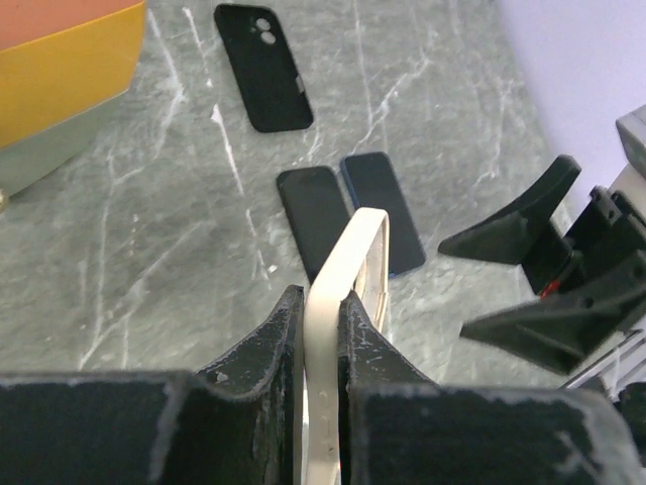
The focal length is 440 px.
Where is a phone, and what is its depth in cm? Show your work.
Location: (365, 169)
Edges: (361, 155), (406, 271)
Size in the image = sqrt((406 - 361)^2 + (271 - 155)^2) = 124 px
Actual size: about 14.7 cm
Depth = focal length * actual size / size in the image = 440 * 14.7 / 124 = 52.2 cm
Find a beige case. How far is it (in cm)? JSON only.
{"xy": [353, 270], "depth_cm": 13.8}
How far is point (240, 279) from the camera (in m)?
0.40
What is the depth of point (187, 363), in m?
0.36
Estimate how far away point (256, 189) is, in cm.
43.7
